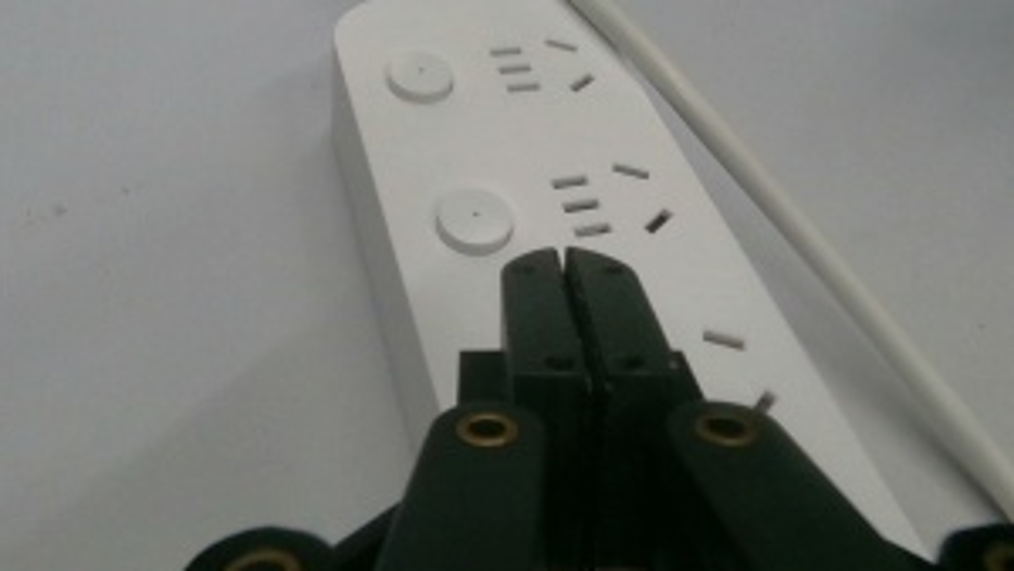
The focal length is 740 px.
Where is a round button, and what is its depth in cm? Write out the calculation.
Location: (474, 214)
Edge pixels: (437, 222), (512, 222)
Span in pixels = 512 - 437 = 75 px
Actual span ≈ 1.4 cm
Depth = focal length · actual span / span in pixels = 740 · 1.4 / 75 = 13.8 cm
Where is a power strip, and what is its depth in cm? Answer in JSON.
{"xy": [508, 153], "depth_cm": 15.2}
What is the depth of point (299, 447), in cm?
14.1
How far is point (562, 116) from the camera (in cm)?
16.1
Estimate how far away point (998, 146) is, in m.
0.222
